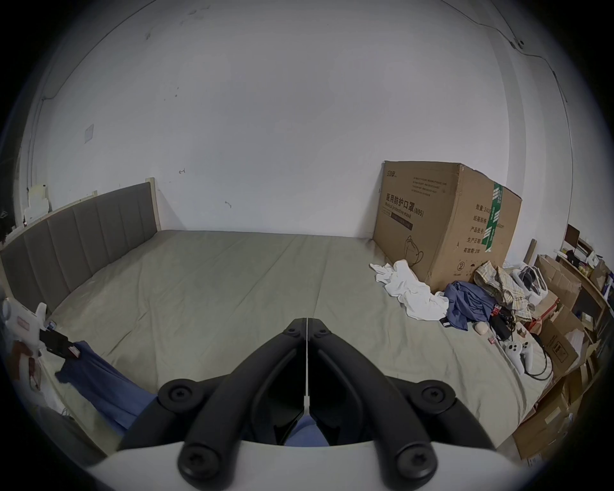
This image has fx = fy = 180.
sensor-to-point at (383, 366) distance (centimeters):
34.2
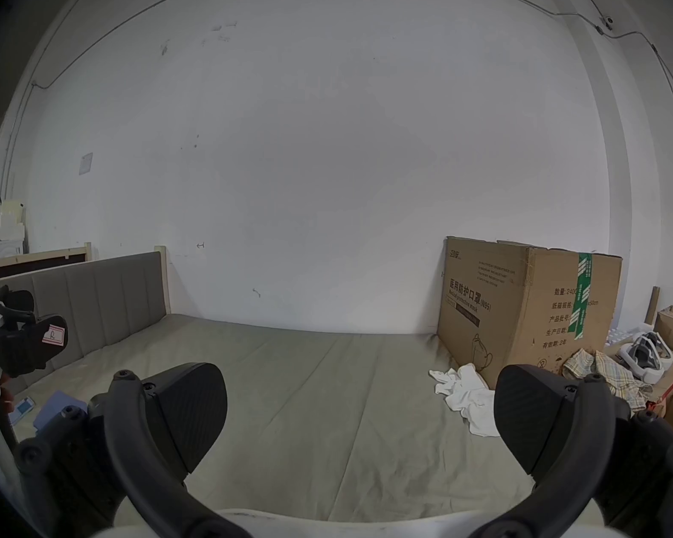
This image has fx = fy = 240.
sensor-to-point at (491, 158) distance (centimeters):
100.2
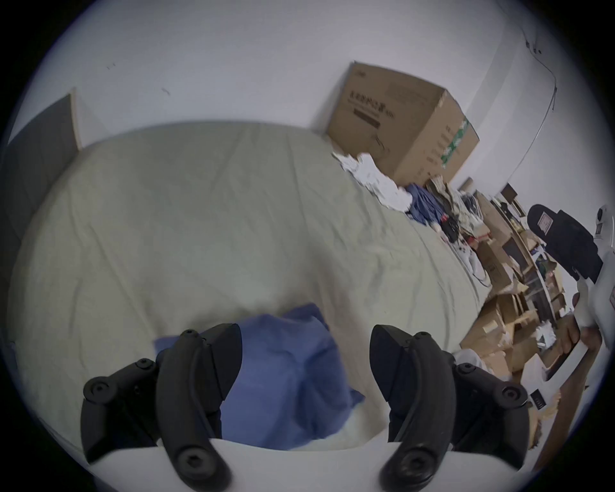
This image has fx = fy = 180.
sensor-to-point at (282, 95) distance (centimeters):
74.2
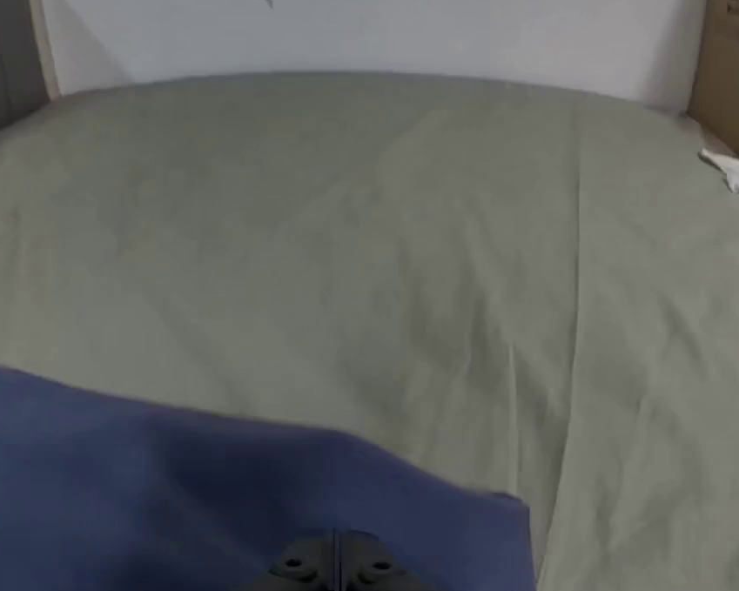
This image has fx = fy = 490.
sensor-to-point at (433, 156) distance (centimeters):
51.6
